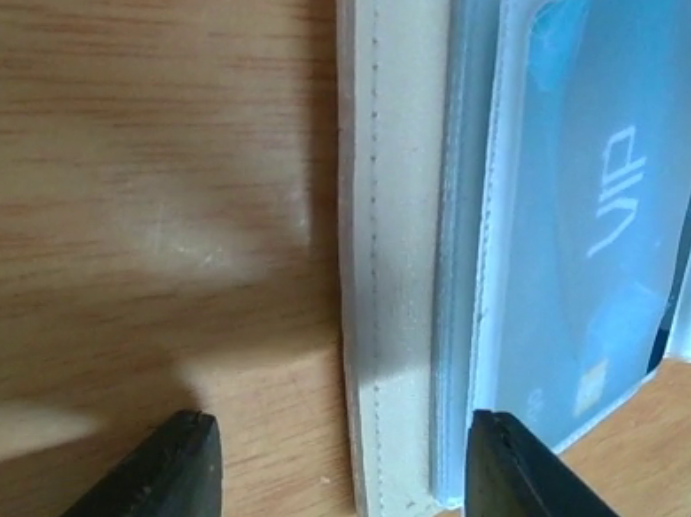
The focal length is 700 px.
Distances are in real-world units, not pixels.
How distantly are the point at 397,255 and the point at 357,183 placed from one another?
0.014 meters

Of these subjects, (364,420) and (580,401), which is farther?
(580,401)

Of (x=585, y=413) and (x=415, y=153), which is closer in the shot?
(x=415, y=153)

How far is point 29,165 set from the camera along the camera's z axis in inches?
2.70

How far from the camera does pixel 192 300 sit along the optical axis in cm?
8.7

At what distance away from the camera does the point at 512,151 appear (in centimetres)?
8.7

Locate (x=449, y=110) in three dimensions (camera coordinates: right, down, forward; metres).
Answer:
(0.013, -0.018, 0.084)

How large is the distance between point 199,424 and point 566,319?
6.0cm

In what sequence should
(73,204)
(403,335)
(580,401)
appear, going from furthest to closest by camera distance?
(580,401)
(403,335)
(73,204)

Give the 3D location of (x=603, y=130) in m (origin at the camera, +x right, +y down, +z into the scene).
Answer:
(0.036, -0.018, 0.096)

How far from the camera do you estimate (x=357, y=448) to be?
0.112 meters

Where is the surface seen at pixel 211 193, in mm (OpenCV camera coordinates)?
(-16, -8, 82)

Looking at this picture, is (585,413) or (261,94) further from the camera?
(585,413)

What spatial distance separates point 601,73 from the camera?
0.298 ft

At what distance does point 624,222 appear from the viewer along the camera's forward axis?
4.39 inches

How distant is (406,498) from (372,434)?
0.020 meters

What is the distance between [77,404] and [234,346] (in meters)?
0.021

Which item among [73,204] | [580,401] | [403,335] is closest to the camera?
[73,204]

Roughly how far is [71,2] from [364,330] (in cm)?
5.7

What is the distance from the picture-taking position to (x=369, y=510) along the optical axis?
0.118m

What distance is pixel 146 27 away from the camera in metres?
0.068

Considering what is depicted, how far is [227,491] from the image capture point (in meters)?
0.108
